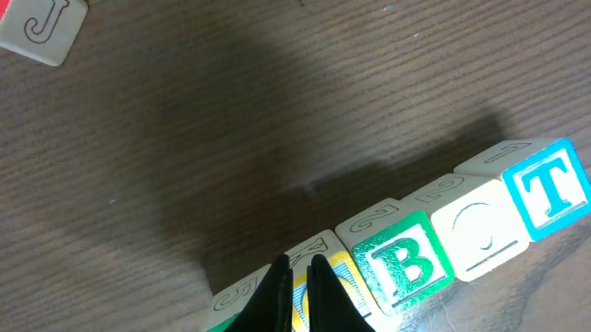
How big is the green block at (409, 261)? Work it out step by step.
True size ≈ 3.0 cm
Edges: (367, 284), (441, 244)
Size in pixels = sqrt((441 - 367)^2 + (284 - 244)^2) = 84 px
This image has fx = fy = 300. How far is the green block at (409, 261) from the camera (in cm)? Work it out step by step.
Distance from the camera = focal length * true size / size in pixels = 300 * 3.0 / 84 = 10.7 cm
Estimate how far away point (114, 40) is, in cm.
12.2
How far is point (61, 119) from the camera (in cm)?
12.2
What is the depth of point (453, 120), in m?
0.14
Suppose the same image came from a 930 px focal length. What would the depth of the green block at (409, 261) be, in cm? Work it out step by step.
Distance from the camera = focal length * true size / size in pixels = 930 * 3.0 / 84 = 33.2 cm
